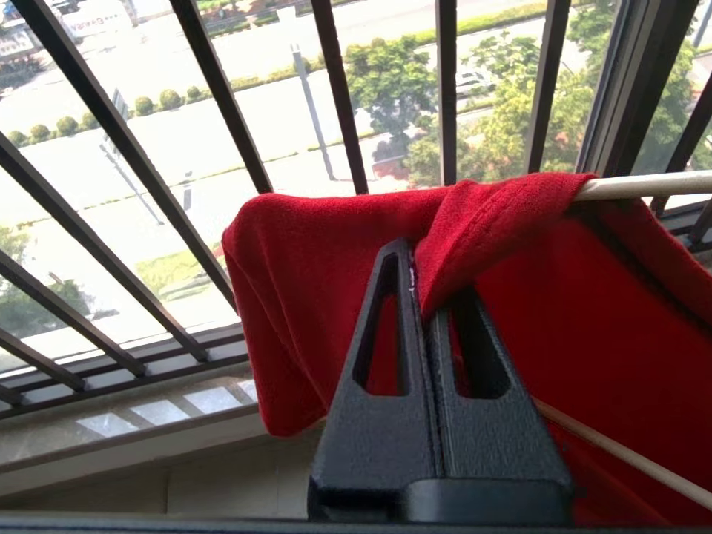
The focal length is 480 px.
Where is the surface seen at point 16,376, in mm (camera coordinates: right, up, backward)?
(-797, -258, -1154)

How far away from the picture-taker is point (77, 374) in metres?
1.12

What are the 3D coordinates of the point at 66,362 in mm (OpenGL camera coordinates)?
(-663, -219, -1122)

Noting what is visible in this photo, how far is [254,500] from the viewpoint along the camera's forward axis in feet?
3.95

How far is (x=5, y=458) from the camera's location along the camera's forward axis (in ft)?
3.69

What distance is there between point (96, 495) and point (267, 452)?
1.594 ft

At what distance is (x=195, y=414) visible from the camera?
1068 millimetres

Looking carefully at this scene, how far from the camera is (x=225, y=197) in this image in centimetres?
76.2

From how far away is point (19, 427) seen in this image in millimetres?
1161

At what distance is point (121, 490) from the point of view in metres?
1.30

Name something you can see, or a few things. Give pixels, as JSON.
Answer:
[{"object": "red cloth", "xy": [492, 216]}]

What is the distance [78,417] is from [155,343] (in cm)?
27.0

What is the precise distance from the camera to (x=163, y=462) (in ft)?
4.32
